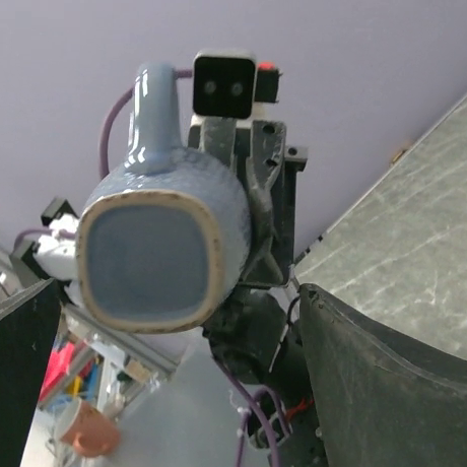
> If the small grey-white mug @ (162, 241) slid sideways at a constant speed, which way, left or right, would get it out of the photo later?
1. left
2. right
2
> Compared with panning left, does panning the camera right carry less or more chance of the small grey-white mug @ (162, 241) blocking the middle of the view?
1. more
2. less
2
